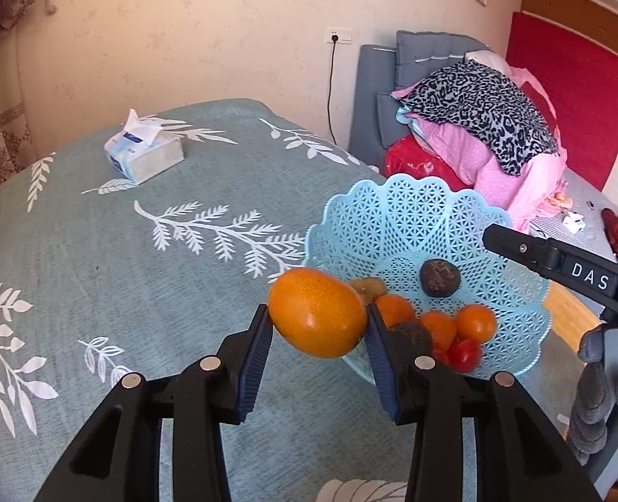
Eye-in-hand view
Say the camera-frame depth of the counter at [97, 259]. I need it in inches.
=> 9.5 inches
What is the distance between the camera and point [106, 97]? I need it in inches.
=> 29.5 inches
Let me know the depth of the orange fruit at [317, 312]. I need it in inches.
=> 4.0 inches
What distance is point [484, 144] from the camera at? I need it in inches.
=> 38.0 inches
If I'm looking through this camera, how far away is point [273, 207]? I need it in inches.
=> 12.6 inches
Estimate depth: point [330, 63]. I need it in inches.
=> 48.8 inches
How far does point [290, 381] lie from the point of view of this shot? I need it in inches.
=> 7.2 inches
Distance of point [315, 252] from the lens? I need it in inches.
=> 8.4 inches
